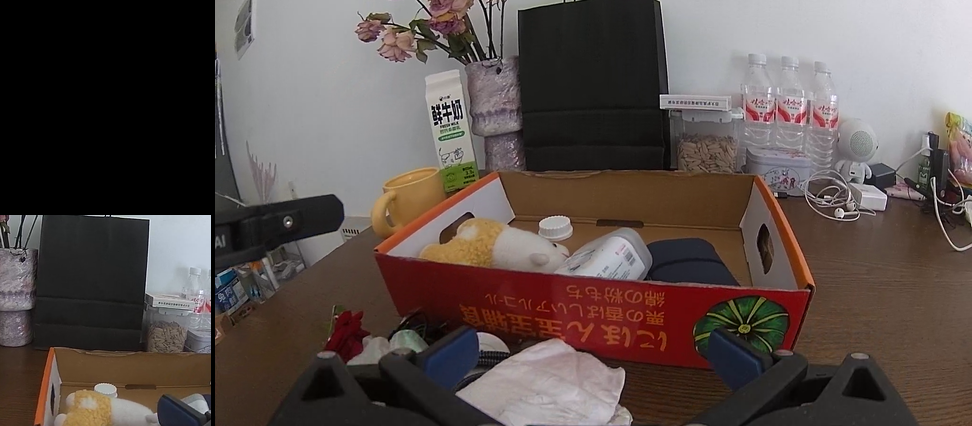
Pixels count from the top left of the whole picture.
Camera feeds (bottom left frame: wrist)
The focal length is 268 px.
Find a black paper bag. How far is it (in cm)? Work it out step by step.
Pixel: (92, 279)
Opposite edges: (38, 262), (146, 269)
Size in the image = sqrt((146 - 38)^2 + (269 - 262)^2) = 108 px
Actual size: about 24.9 cm
Depth = focal length * actual size / size in the image = 268 * 24.9 / 108 = 61.8 cm
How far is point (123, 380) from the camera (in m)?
0.468
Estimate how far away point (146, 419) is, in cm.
30.1
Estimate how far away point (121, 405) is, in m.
0.319
